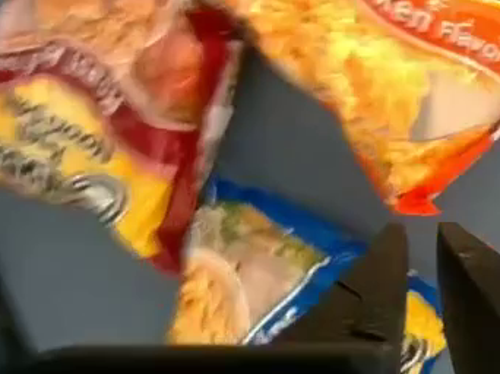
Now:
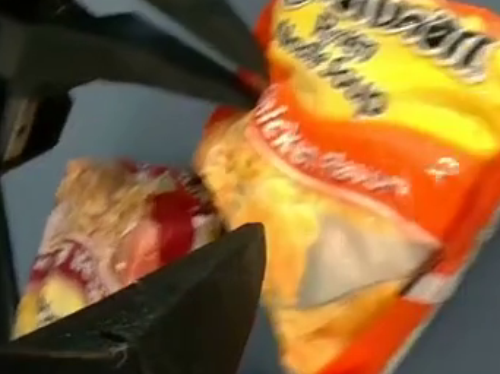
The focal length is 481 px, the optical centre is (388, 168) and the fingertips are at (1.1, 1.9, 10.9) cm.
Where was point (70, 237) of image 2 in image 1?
[58, 39]
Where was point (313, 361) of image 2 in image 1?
[411, 179]
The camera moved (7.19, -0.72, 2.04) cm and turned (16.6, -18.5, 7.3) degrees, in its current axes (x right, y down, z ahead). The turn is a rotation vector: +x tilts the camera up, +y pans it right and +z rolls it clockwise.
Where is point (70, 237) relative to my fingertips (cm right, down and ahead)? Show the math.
In image 1: (58, 39)
Lens distortion: small
Corrected for the turn = (58, 39) rotated by (-16.6, 18.5, -7.3) degrees = (252, 217)
Disparity in x = 252 - 70 = 182 px
Pixels from centre = 252 - 388 = -136 px
Depth = (focal length * move right - pixels from centre * move ahead) / disparity = (481 * 7.19 - (-136) * 2.04) / 182 = (3458.39 - (-277.44)) / 182 = 3735.83 / 182 = 20.5 cm
Right of the camera ≈ -13.7 cm
Down from the camera ≈ 3.0 cm
From the fingertips = (right, down, depth) - fingertips = (-13.7, 3.0, 20.5) - (1.1, 1.9, 10.9) = (-14.8, 1.1, 9.6) cm
Between the fingers? no
